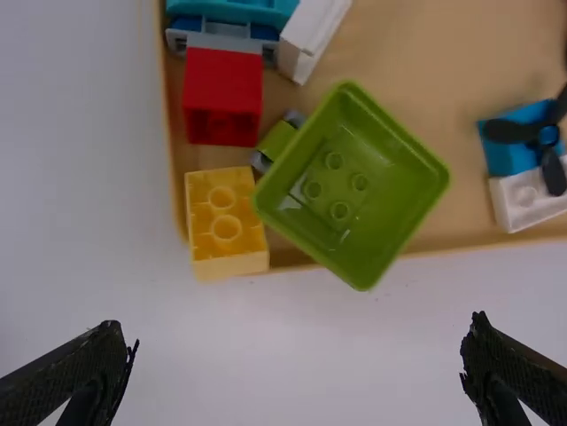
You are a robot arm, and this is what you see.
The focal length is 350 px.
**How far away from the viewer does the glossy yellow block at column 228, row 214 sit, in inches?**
~6.0 in.

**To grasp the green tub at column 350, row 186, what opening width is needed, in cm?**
~6.3 cm.

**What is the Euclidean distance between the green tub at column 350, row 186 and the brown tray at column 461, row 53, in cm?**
~10.3 cm.

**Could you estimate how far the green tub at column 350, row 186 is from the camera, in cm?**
~16.5 cm.

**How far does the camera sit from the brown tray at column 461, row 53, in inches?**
~7.5 in.

